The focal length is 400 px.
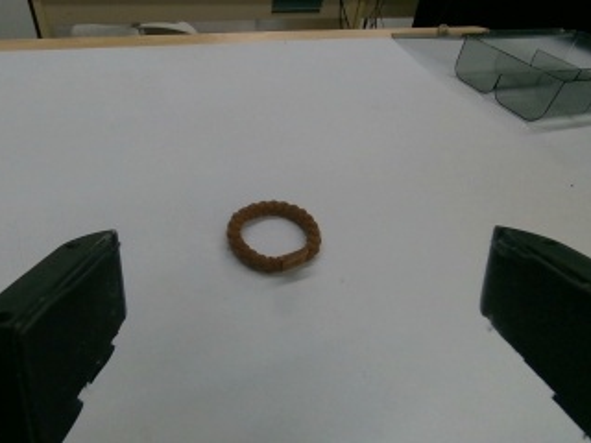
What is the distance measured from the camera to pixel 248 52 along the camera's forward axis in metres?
0.438

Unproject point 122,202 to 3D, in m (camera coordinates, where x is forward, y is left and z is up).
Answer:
(0.228, 0.102, 0.011)

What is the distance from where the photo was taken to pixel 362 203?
26.3 cm

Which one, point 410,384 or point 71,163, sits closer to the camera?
point 410,384

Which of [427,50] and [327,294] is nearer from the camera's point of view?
[327,294]

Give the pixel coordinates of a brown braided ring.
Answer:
(276,239)

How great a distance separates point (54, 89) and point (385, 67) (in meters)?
0.341

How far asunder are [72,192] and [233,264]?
0.109 metres

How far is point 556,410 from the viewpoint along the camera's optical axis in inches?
6.97

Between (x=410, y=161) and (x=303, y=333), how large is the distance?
182 millimetres

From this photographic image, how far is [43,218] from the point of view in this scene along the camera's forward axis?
207 mm

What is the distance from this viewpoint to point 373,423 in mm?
158

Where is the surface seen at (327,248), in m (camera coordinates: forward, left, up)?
(0.227, -0.018, -0.015)

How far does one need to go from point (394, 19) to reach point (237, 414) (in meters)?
1.842

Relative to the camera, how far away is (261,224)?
233 millimetres

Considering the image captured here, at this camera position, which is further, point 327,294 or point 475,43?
point 475,43

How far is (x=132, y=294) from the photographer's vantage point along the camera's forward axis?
18.2 centimetres

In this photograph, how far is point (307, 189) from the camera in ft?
0.872

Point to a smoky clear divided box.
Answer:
(547, 72)
